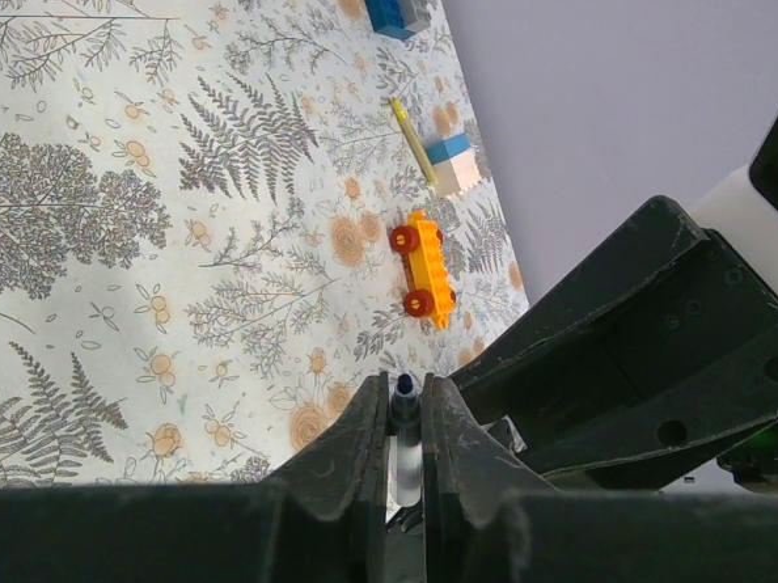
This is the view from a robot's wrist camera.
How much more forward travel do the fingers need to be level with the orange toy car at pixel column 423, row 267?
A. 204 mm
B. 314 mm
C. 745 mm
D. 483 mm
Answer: B. 314 mm
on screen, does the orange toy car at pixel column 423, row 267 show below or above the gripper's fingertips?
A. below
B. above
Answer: B. above
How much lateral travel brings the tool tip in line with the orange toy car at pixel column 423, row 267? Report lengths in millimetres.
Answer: Right by 5 mm
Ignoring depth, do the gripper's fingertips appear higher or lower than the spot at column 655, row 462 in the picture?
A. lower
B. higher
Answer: B. higher
